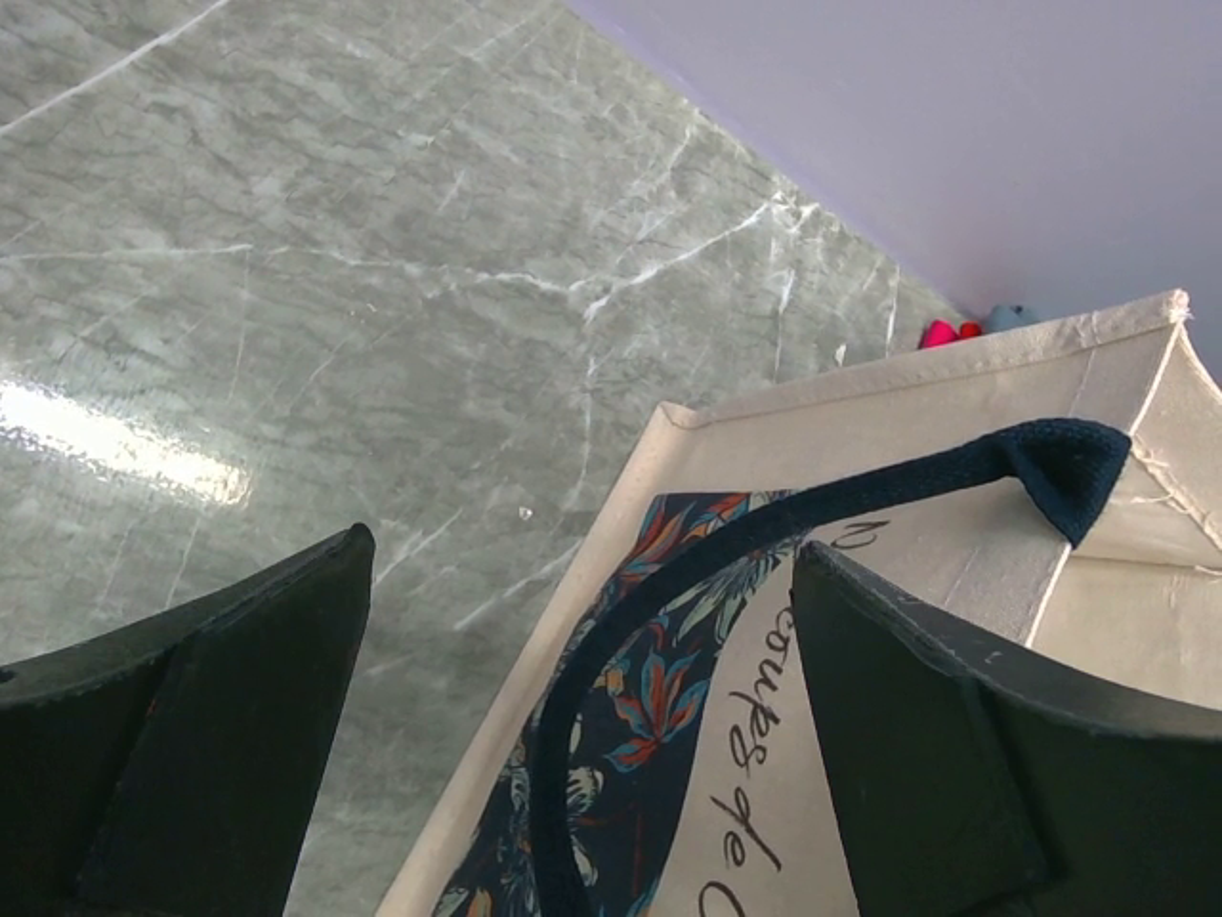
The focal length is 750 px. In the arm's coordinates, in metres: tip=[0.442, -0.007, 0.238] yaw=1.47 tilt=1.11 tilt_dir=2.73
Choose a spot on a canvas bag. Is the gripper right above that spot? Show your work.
Canvas bag: at (1121, 612)
Where the gripper would land: (342, 557)
Gap right in the image ≈ 0.270 m
Gap up in the image ≈ -0.018 m
Image right, in the arm's axes = (cos(yaw), sin(yaw)) = (cos(1.47), sin(1.47)) = (0.101, 0.995)
Image up, in the arm's axes = (-sin(yaw), cos(yaw)) = (-0.995, 0.101)
Move = gap right * image right + gap up * image up = 0.270 * (0.101, 0.995) + (-0.018) * (-0.995, 0.101) = (0.045, 0.267) m
Target = tip + move = (0.442, -0.007) + (0.045, 0.267) = (0.487, 0.260) m
Length of the move = sqrt(0.045^2 + 0.267^2) = 0.271 m
Lined up (within 0.02 m)? 0.271 >= 0.02, so no
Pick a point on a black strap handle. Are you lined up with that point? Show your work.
Black strap handle: at (1066, 463)
Where the gripper would land: (342, 557)
Gap right in the image ≈ 0.117 m
Gap up in the image ≈ 0.024 m
Image right, in the arm's axes = (cos(yaw), sin(yaw)) = (cos(1.47), sin(1.47)) = (0.101, 0.995)
Image up, in the arm's axes = (-sin(yaw), cos(yaw)) = (-0.995, 0.101)
Move = gap right * image right + gap up * image up = 0.117 * (0.101, 0.995) + 0.024 * (-0.995, 0.101) = (-0.012, 0.119) m
Target = tip + move = (0.442, -0.007) + (-0.012, 0.119) = (0.430, 0.112) m
Length of the move = sqrt((-0.012)^2 + 0.119^2) = 0.120 m
Lined up (within 0.02 m)? 0.120 >= 0.02, so no
